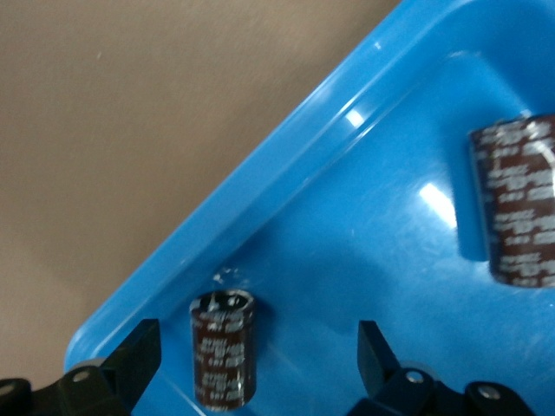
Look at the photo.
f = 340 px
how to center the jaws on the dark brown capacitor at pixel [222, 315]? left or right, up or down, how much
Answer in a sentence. Move 1.4 cm to the left and 1.9 cm up to align with the dark brown capacitor at pixel [222, 315].
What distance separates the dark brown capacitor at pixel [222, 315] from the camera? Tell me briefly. About 14.4 cm.
